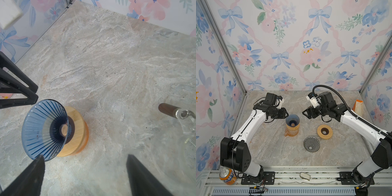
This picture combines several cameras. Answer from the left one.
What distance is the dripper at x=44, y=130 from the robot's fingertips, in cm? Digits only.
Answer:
15.7
